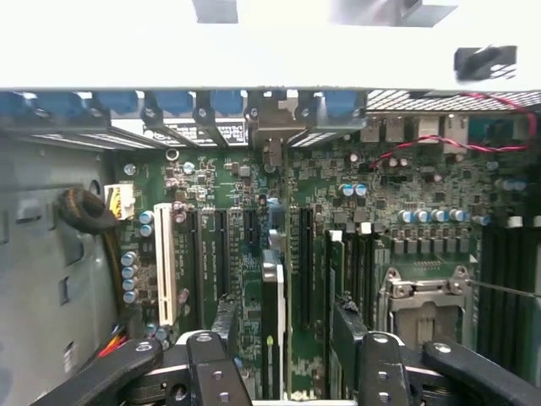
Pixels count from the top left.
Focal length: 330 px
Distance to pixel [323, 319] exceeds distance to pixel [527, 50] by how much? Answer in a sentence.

The difference in camera distance, pixel [323, 319] minus pixel [527, 50], is 0.16m.

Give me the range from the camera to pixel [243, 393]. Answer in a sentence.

The photo places pixel [243, 393] at a depth of 0.08m.

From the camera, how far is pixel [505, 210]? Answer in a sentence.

From where the picture was taken, pixel [505, 210] is about 0.25m away.

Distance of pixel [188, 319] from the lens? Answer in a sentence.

The z-distance from the camera to pixel [188, 319] is 0.25m.

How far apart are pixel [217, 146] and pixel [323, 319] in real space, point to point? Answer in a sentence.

The Euclidean distance from pixel [217, 146] to pixel [323, 319] measures 0.15m.

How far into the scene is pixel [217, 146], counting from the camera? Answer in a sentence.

From the lens, pixel [217, 146] is about 0.24m away.

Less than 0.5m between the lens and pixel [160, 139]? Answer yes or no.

yes

